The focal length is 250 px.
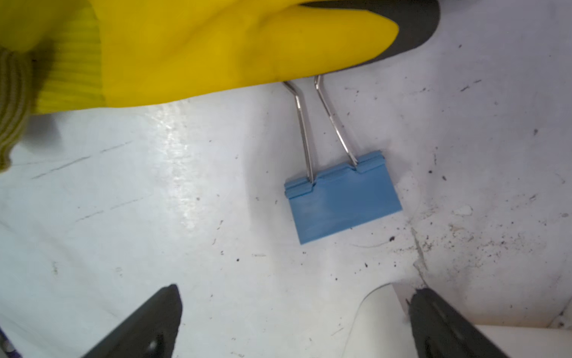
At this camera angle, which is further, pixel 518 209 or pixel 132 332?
pixel 518 209

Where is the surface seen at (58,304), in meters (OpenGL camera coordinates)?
(-0.141, -0.072, -0.172)

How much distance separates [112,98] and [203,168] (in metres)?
0.046

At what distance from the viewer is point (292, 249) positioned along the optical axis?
0.150 metres

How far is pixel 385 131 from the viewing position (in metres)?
0.119

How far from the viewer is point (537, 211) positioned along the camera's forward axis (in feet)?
0.449

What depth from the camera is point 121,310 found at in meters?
0.174

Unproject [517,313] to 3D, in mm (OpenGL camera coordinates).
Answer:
(159, -85, -172)

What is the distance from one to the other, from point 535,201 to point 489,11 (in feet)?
0.331

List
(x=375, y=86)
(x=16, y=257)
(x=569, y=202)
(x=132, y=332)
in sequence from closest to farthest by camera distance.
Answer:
(x=132, y=332) < (x=375, y=86) < (x=569, y=202) < (x=16, y=257)

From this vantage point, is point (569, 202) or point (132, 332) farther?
point (569, 202)

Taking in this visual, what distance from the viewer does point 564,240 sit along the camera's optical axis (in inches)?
5.71

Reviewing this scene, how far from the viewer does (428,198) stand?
0.135m

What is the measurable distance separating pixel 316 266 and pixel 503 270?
11.7 centimetres

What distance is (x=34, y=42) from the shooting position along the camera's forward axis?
90mm

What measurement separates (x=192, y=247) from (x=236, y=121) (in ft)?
0.246

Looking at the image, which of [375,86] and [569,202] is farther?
[569,202]

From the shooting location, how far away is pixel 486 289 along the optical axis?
6.41 inches

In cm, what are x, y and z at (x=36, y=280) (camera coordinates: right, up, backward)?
(-14.7, -5.6, -16.4)

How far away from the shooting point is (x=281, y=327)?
179mm

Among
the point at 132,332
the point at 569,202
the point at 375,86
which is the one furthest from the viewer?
the point at 569,202

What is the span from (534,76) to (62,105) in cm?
20.3

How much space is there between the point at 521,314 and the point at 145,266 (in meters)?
0.246
